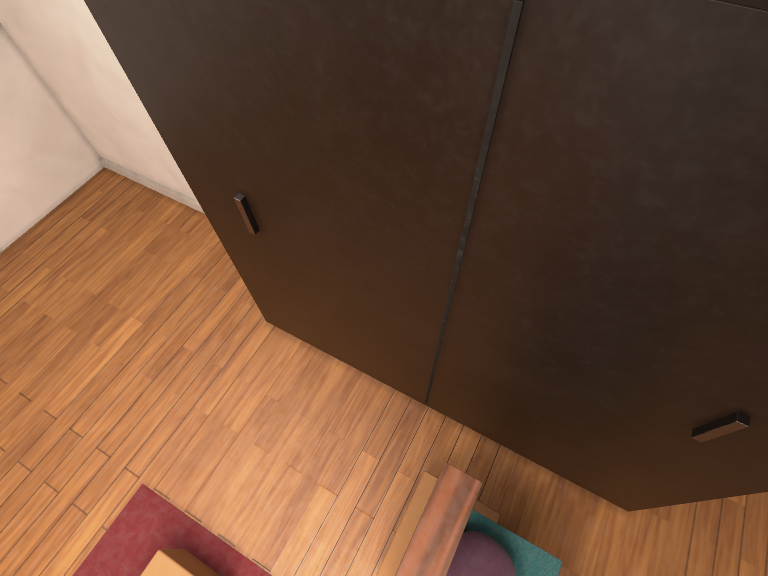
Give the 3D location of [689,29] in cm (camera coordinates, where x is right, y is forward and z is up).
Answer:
(40.5, 57.0, 34.2)

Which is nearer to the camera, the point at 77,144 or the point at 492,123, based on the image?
the point at 492,123

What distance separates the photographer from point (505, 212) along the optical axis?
3.257ft

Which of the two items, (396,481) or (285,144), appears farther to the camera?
(396,481)

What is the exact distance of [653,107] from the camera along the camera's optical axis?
66.5 centimetres

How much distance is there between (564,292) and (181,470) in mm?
2226

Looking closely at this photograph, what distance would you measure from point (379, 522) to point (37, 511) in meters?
1.794

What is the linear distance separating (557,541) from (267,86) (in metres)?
2.365

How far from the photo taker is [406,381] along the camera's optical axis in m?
2.330

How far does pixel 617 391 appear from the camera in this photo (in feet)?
4.449

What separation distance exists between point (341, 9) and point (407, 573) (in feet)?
4.386

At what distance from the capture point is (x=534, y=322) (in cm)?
128.4

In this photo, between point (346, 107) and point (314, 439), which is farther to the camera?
point (314, 439)

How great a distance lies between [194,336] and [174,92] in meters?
1.827

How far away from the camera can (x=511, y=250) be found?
1085 mm

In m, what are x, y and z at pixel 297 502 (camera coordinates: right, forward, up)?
(-0.453, 2.254, -1.124)

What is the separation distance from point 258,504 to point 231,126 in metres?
1.898

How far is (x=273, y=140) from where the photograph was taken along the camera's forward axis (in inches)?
47.97

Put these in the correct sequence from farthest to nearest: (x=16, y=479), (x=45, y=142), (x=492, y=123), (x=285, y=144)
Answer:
(x=45, y=142)
(x=16, y=479)
(x=285, y=144)
(x=492, y=123)

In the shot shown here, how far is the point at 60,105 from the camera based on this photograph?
3.083 meters

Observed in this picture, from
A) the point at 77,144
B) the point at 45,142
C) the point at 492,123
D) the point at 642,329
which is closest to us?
the point at 492,123

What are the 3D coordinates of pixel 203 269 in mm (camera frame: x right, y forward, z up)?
(-1267, 3020, 130)

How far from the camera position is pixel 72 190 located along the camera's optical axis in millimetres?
3409
